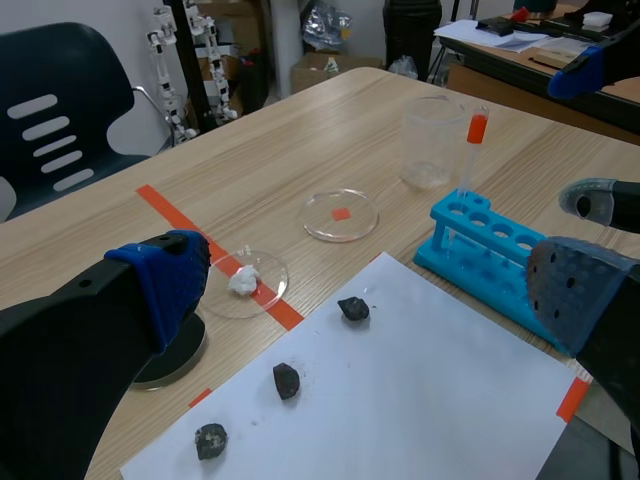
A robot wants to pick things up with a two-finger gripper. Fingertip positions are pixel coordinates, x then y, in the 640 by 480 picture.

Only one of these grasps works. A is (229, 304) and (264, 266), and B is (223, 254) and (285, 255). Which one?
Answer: A

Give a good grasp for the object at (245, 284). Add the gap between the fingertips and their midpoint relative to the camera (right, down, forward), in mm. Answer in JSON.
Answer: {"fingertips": [[228, 276], [266, 291]], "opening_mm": 46, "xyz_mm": [-76, 37, 393]}

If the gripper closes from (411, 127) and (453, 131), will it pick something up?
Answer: No

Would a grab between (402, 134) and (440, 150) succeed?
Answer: No

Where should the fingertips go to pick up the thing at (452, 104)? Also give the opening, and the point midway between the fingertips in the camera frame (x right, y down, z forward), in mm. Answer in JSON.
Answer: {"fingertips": [[395, 126], [470, 133]], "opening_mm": 90, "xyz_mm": [132, -144, 478]}

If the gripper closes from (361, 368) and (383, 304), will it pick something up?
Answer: No

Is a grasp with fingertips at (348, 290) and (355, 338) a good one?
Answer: Yes

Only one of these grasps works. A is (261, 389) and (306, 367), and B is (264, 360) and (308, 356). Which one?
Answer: A

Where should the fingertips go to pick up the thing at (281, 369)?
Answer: [[263, 389], [312, 376]]

